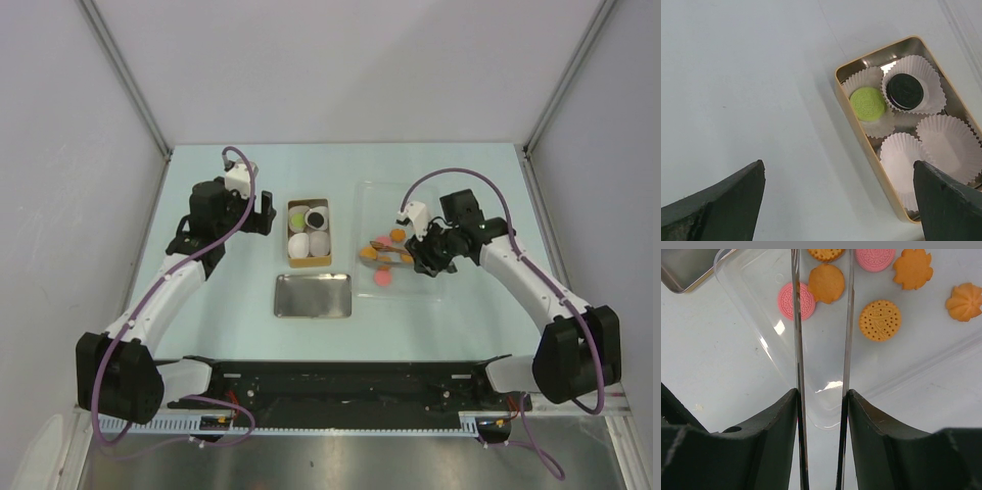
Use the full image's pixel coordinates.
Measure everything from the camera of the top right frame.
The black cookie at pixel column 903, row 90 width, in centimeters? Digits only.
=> 4.6
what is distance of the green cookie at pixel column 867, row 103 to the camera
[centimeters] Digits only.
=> 35.4
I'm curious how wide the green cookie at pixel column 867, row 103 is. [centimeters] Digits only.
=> 3.9
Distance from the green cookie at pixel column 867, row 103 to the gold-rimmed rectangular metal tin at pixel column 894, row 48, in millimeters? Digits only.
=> 73
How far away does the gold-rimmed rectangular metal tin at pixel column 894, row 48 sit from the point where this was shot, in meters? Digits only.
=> 0.348
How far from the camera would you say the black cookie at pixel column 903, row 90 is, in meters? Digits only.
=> 0.348
